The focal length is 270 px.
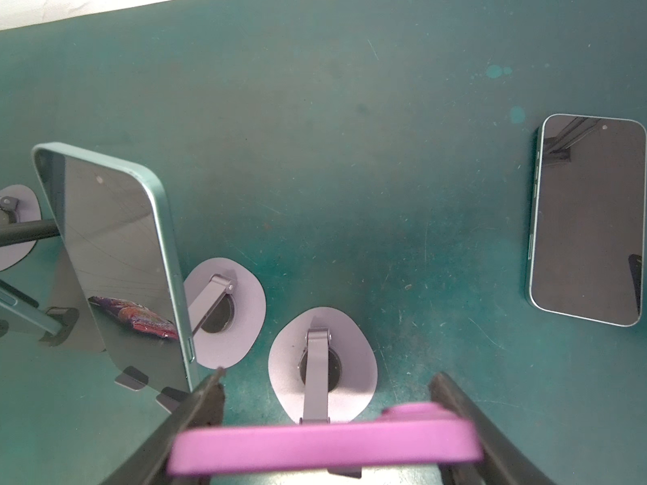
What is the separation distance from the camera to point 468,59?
241 mm

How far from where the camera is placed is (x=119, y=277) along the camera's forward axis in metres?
0.14

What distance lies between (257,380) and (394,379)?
10.9cm

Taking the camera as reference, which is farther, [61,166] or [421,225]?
[421,225]

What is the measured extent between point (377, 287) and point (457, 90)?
0.18 meters

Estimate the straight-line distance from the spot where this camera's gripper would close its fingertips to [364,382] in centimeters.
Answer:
13.1

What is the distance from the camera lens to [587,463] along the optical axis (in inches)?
7.25

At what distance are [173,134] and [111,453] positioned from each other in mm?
271

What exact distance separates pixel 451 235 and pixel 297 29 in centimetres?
24.5

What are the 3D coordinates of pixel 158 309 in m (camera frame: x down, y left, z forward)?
(0.032, 0.083, 0.140)

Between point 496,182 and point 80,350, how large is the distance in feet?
1.27

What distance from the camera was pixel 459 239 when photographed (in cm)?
21.9

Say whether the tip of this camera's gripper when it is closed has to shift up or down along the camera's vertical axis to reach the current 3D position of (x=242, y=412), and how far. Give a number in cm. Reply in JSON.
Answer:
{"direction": "down", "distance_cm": 8.0}

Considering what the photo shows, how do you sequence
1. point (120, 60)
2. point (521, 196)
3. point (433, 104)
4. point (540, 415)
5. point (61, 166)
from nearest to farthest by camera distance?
point (61, 166), point (540, 415), point (521, 196), point (433, 104), point (120, 60)

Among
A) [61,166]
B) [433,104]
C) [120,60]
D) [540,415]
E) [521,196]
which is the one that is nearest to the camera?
[61,166]

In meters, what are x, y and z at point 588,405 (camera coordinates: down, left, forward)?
(0.106, -0.184, 0.189)

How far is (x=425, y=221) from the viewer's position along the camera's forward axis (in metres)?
0.23

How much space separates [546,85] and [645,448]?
0.857ft

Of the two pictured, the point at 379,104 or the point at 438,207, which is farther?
the point at 379,104

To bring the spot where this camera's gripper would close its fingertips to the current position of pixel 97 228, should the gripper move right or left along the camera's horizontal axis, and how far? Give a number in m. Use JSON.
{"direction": "left", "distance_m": 0.105}

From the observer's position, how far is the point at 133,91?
0.29m

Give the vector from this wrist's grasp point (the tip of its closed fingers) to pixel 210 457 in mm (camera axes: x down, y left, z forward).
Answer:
(-8, 23, -40)

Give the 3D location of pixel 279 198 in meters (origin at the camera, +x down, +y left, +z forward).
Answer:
(-0.038, 0.039, 0.247)

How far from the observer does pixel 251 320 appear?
23.1 cm

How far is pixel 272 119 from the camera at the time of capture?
261 millimetres

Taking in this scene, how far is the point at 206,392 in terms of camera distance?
0.08 metres

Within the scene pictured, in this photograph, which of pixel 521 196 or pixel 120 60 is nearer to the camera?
pixel 521 196
